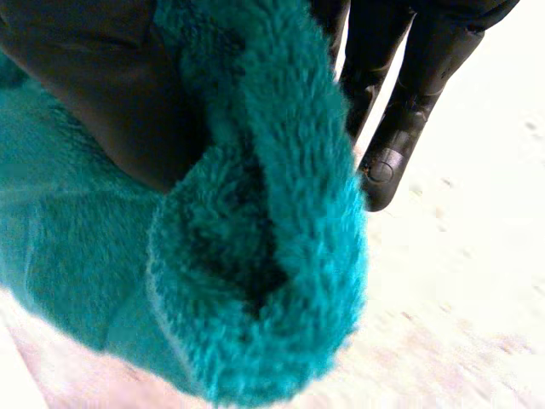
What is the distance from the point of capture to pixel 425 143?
0.544 metres

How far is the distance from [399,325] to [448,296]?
0.287ft

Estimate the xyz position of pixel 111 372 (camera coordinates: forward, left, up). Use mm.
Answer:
(446, 213, -230)

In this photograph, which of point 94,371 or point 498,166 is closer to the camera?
point 94,371

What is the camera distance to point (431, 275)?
0.501 meters

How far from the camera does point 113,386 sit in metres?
0.443

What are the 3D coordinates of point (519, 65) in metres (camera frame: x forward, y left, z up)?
(0.587, -0.442, 0.241)

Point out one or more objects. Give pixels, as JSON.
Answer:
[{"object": "teal cloth", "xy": [255, 212]}]

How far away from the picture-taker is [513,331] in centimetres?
49.1

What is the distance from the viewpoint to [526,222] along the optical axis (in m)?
0.528

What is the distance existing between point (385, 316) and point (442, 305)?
0.089 m

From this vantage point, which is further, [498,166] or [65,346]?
[498,166]

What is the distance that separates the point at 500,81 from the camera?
22.73 inches

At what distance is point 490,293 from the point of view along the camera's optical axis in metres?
0.501

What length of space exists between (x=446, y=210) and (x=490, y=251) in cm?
9.0

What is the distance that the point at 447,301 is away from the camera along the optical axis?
0.494m

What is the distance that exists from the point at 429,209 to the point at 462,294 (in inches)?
5.32
